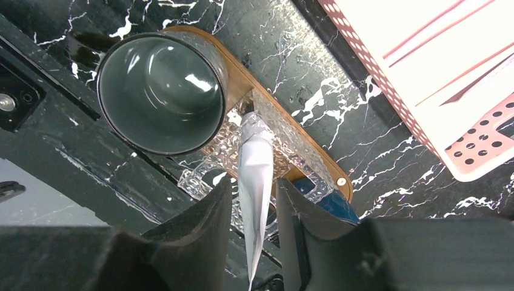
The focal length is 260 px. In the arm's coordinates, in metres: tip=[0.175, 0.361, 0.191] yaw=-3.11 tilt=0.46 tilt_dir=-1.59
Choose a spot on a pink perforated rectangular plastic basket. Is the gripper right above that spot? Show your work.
Pink perforated rectangular plastic basket: at (480, 151)
Going straight down, the gripper lands at: (244, 141)
Gap right in the image ~ 0.245 m
Gap up in the image ~ -0.038 m
Image right, in the arm's axes = (cos(yaw), sin(yaw)) = (cos(-3.11), sin(-3.11)) = (-1.000, -0.032)
Image up, in the arm's axes = (-sin(yaw), cos(yaw)) = (0.032, -1.000)
Move = gap right * image right + gap up * image up = 0.245 * (-1.000, -0.032) + (-0.038) * (0.032, -1.000) = (-0.246, 0.030) m
Goal = tip + move = (0.175, 0.361) + (-0.246, 0.030) = (-0.071, 0.391) m
Distance to move = sqrt((-0.246)**2 + 0.030**2) = 0.248 m
Lined up (within 0.02 m)? 0.248 >= 0.02, so no
